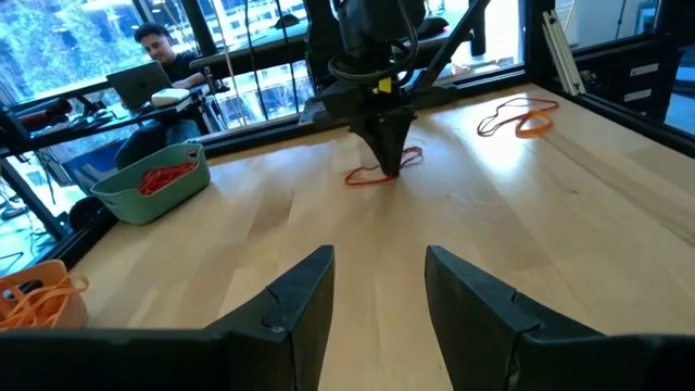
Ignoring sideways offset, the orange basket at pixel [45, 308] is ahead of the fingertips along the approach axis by 6.2 inches.
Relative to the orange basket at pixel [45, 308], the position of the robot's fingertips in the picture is higher.
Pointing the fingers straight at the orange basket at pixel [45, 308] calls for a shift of 11.0 inches to the left and 5.5 inches down.
